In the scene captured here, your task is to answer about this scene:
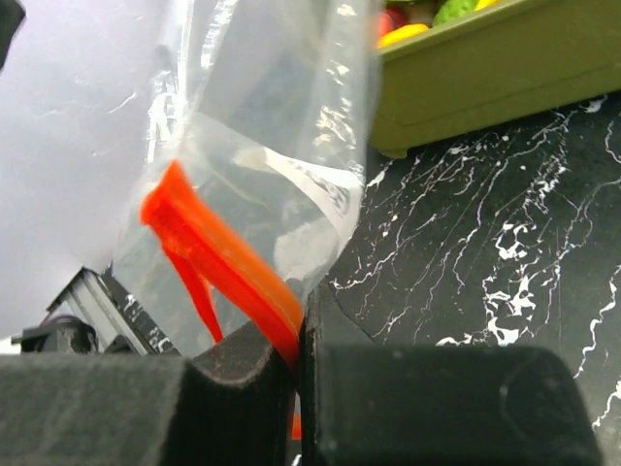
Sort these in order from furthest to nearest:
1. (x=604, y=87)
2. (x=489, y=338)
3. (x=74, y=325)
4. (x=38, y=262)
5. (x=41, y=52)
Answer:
(x=38, y=262)
(x=41, y=52)
(x=74, y=325)
(x=604, y=87)
(x=489, y=338)

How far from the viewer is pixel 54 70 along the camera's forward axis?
0.63m

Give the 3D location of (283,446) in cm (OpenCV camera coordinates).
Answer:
(-0.6, 4.9, 9.5)

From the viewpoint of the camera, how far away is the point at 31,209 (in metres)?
0.67

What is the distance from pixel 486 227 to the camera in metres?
0.42

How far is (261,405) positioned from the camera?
6.7 cm

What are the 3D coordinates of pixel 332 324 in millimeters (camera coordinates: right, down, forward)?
(5, 22, 100)

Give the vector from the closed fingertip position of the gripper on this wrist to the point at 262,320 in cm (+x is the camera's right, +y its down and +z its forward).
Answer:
(-0.8, 0.1, -5.5)

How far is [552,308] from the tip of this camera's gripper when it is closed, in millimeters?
298

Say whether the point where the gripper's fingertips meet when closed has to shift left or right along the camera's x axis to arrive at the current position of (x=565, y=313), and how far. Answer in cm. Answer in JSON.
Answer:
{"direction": "right", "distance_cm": 21.9}

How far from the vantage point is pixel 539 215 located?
40.2cm

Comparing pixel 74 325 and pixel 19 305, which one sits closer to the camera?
pixel 74 325

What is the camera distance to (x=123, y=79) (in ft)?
2.26

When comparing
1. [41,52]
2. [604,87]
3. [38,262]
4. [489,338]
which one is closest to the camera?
[489,338]

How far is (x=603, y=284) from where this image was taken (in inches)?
13.50

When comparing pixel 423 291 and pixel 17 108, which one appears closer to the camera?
pixel 423 291

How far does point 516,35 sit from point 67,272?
75.2 cm

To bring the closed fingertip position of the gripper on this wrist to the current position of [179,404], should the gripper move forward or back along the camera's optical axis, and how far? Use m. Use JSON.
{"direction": "back", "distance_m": 0.109}

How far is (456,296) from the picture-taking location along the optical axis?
0.40 m

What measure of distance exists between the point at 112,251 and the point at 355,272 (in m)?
0.51

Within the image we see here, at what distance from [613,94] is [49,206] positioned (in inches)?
30.98

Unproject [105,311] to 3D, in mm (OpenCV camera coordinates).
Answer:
(-324, 124, 673)

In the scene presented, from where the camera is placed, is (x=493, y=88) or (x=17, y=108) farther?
(x=17, y=108)

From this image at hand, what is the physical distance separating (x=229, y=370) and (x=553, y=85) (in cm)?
45.0

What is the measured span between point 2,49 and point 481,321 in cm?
40.1

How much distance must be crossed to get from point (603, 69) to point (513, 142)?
0.10 m

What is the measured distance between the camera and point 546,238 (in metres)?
0.39
